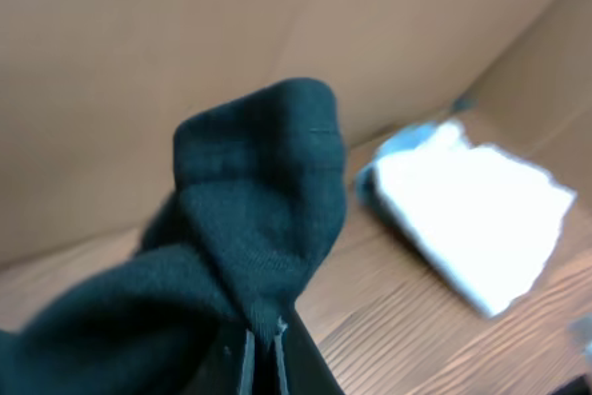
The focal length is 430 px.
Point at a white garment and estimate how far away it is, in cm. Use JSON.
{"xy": [474, 202], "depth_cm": 69.8}
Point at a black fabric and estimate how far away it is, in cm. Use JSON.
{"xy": [199, 292], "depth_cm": 9.5}
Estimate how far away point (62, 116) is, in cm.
37.8
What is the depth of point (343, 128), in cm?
75.4
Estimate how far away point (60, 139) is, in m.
0.40
